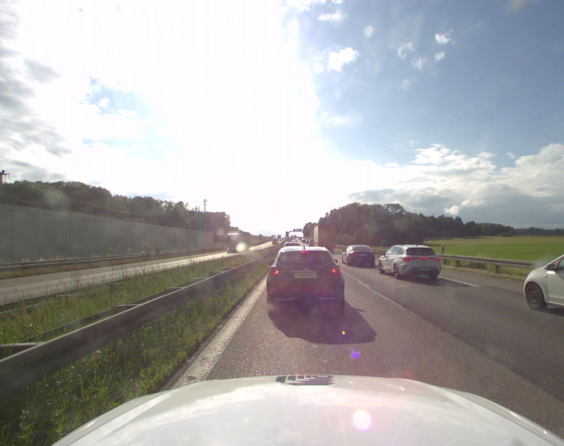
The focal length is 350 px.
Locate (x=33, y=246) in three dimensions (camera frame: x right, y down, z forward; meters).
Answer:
(-23.59, 2.28, 34.81)

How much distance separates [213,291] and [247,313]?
1.24 m

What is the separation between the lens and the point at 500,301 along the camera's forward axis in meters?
8.51

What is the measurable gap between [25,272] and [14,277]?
987 mm

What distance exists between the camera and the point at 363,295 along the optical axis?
32.8 feet

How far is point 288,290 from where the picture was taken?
7.43m

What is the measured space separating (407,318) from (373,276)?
358 inches

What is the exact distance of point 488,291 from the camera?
34.2 feet

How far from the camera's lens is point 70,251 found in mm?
40294

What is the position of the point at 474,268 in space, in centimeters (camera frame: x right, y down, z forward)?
(1020, 236, 1802)

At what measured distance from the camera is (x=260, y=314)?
7.65 metres

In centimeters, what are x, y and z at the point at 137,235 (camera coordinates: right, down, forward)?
(-2279, 211, 5731)

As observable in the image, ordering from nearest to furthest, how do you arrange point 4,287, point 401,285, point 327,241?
point 401,285, point 4,287, point 327,241

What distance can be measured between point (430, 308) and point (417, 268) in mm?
6318

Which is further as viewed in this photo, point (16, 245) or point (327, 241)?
point (327, 241)

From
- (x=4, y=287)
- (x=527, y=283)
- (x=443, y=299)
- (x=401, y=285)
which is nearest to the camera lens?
(x=527, y=283)

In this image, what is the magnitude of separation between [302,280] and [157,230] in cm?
6233

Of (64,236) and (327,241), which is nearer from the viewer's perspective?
(64,236)

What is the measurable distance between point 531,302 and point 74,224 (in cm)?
4454

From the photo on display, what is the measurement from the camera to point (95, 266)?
33352 mm

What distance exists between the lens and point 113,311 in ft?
16.1

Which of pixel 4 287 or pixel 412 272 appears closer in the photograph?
pixel 412 272

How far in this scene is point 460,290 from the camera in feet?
34.8
